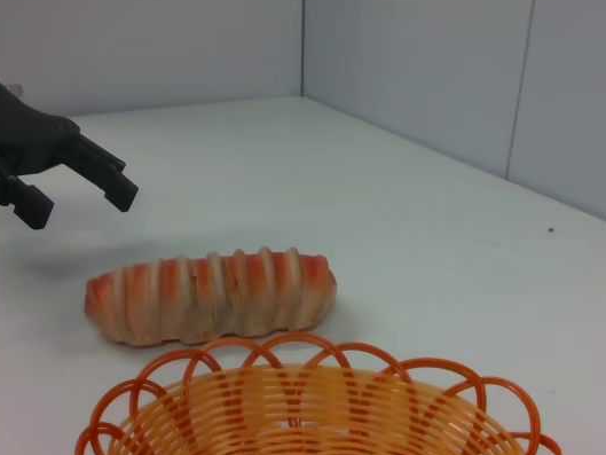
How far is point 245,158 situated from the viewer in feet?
2.41

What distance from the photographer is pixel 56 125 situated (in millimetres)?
444

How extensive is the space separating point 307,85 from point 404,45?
0.24m

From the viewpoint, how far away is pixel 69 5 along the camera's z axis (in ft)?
2.79

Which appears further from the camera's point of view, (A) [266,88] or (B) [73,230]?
(A) [266,88]

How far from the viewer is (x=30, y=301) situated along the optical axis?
1.455 feet

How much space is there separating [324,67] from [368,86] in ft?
0.36

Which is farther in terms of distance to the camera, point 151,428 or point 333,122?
point 333,122

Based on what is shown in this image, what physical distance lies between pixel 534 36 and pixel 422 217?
0.634ft

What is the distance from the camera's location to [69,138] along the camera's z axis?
44.5cm

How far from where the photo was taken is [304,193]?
63.6 cm

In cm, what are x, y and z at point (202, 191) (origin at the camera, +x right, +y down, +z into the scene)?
(-9.3, -3.3, 63.8)

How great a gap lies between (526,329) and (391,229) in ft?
0.54

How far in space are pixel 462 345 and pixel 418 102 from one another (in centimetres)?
43.8

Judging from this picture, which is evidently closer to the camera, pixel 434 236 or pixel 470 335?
pixel 470 335

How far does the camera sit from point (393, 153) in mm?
757

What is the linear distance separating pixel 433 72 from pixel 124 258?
1.349 feet

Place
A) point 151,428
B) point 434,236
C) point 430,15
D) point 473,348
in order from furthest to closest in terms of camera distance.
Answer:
point 430,15, point 434,236, point 473,348, point 151,428

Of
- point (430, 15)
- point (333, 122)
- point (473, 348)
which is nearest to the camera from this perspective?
point (473, 348)

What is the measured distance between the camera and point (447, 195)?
2.076ft

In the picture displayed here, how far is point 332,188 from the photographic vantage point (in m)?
0.65

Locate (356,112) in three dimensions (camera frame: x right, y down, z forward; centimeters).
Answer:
(7.0, -14.9, 90.2)

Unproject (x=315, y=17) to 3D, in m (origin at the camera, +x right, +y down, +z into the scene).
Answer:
(0.017, -0.285, 0.954)
